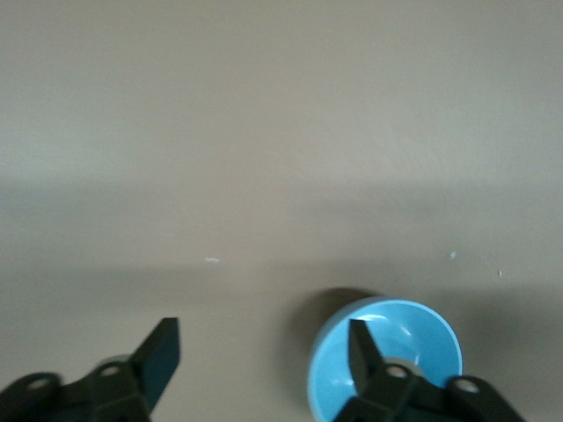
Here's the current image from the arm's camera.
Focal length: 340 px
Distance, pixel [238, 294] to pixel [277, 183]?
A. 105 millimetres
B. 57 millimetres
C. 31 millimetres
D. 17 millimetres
A.
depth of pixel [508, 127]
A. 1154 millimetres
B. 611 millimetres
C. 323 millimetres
C.
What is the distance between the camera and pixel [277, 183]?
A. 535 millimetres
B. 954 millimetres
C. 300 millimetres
C.
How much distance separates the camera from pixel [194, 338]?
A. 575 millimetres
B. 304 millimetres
B.
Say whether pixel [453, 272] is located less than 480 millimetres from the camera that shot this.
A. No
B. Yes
B.
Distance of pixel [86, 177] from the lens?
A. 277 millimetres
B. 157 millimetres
A.
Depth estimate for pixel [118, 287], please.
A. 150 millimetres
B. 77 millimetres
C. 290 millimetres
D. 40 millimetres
C.
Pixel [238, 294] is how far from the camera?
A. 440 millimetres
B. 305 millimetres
B.
